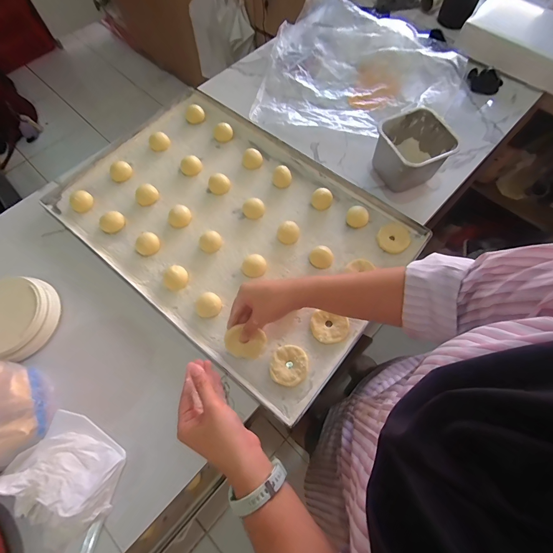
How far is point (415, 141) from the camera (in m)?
0.524
